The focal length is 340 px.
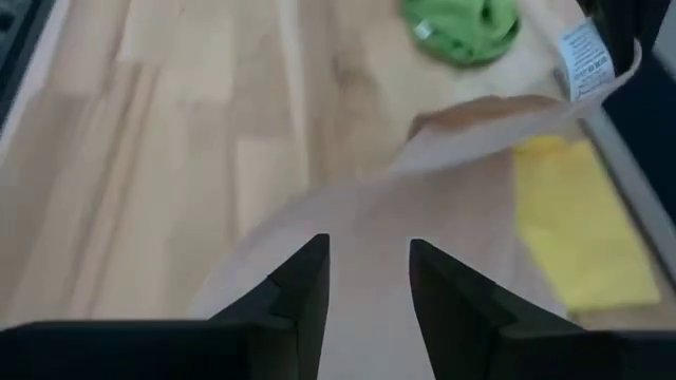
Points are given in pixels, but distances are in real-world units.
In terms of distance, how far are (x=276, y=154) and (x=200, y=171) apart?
0.172 feet

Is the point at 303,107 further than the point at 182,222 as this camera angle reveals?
Yes

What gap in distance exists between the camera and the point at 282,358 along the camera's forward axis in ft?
0.154

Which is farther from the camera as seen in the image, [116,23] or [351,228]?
[116,23]

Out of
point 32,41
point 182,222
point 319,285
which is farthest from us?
point 32,41

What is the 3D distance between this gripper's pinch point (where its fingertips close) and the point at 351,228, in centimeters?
11.7

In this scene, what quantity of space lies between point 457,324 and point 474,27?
1.222ft

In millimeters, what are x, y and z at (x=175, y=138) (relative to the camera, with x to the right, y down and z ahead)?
(-111, -36, 232)

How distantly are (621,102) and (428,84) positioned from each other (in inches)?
6.75

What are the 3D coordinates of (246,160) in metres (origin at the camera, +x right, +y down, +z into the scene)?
(-0.064, -0.021, 0.236)

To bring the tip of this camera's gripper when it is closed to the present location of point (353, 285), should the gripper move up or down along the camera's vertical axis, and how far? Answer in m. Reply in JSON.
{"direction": "down", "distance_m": 0.039}

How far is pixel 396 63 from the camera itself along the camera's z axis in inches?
13.26

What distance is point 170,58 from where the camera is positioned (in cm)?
26.8

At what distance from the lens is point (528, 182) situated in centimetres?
28.9

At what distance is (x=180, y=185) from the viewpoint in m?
0.215

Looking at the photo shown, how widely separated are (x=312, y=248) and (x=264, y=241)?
12.4cm

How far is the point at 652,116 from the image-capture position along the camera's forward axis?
27.9cm

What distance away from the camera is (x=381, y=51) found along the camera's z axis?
0.342 metres

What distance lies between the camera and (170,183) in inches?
8.43

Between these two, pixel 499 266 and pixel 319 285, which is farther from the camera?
pixel 499 266

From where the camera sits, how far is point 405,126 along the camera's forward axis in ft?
0.966

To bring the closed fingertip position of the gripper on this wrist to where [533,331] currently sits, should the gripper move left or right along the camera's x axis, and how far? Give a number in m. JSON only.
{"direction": "right", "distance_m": 0.021}

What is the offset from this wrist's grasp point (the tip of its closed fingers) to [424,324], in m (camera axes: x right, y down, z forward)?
(0.012, 0.017, -0.018)

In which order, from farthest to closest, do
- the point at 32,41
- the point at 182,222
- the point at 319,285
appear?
the point at 32,41
the point at 182,222
the point at 319,285

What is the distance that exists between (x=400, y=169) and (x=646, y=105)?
0.218 meters

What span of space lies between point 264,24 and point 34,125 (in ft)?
0.648

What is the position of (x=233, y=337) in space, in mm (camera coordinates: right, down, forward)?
(-11, 15, 35)
